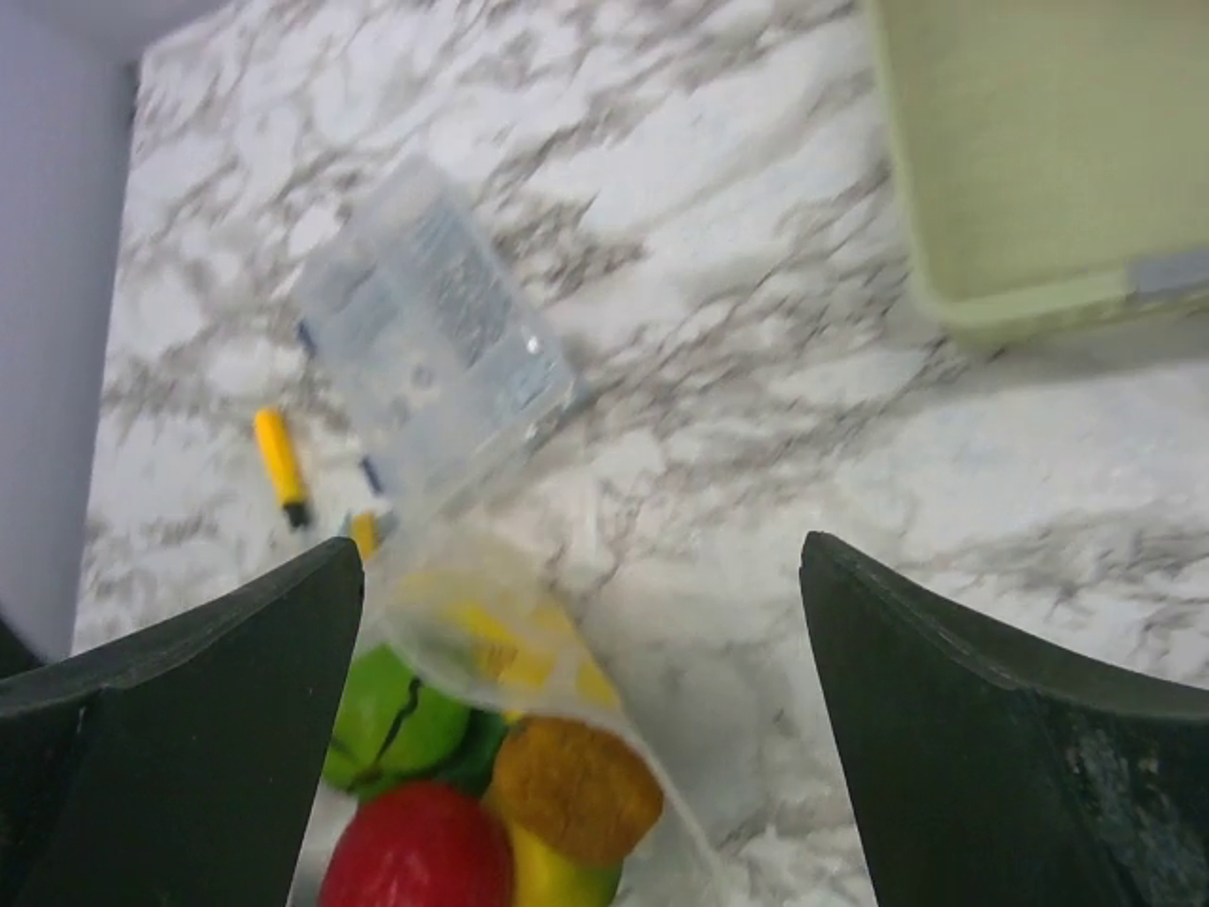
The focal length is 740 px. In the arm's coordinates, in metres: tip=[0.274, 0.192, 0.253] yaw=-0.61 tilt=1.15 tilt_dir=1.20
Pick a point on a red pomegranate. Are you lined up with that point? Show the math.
Red pomegranate: pixel (422, 845)
Spot straight below the gripper: (832, 589)
Offset right in the image ~ -0.110 m
Offset up in the image ~ -0.088 m
Image right, in the arm's axes = (cos(yaw), sin(yaw)) = (cos(-0.61), sin(-0.61)) = (0.820, -0.573)
Image up, in the arm's axes = (-sin(yaw), cos(yaw)) = (0.573, 0.820)
Move = offset right * image right + offset up * image up = -0.110 * (0.820, -0.573) + (-0.088) * (0.573, 0.820) = (-0.141, -0.009) m
Target = tip + move = (0.274, 0.192) + (-0.141, -0.009) = (0.133, 0.183) m
Distance to move = sqrt((-0.141)**2 + (-0.009)**2) = 0.141 m
Lined up (within 0.02 m)? 0.141 >= 0.02, so no
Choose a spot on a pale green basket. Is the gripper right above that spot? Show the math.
Pale green basket: pixel (1051, 118)
Spot straight below the gripper: (832, 589)
Offset right in the image ~ 0.118 m
Offset up in the image ~ 0.208 m
Image right, in the arm's axes = (cos(yaw), sin(yaw)) = (cos(-0.61), sin(-0.61)) = (0.820, -0.573)
Image up, in the arm's axes = (-sin(yaw), cos(yaw)) = (0.573, 0.820)
Move = offset right * image right + offset up * image up = 0.118 * (0.820, -0.573) + 0.208 * (0.573, 0.820) = (0.216, 0.103) m
Target = tip + move = (0.274, 0.192) + (0.216, 0.103) = (0.490, 0.295) m
Distance to move = sqrt(0.216**2 + 0.103**2) = 0.239 m
Lined up (within 0.02 m)? 0.239 >= 0.02, so no
